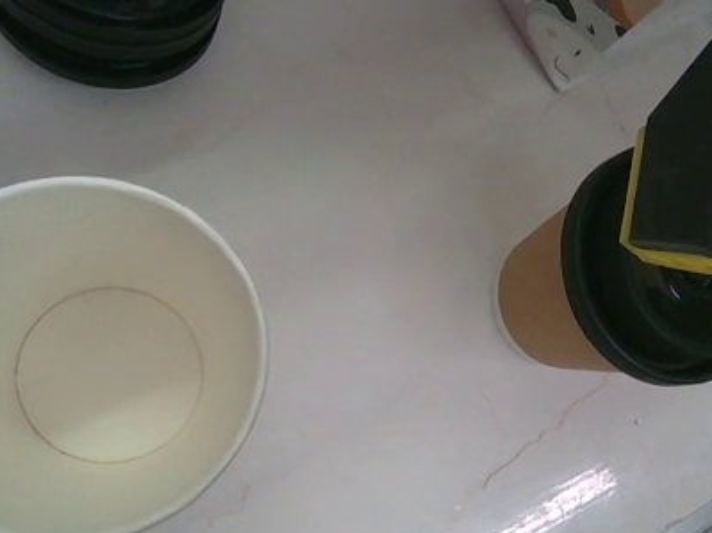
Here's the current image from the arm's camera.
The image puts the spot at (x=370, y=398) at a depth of three hundred two millimetres.
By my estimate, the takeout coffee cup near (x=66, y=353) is two hundred fifty millimetres from the camera.
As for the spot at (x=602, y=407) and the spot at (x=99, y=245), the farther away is the spot at (x=602, y=407).
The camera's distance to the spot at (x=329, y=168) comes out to three hundred twenty-one millimetres.
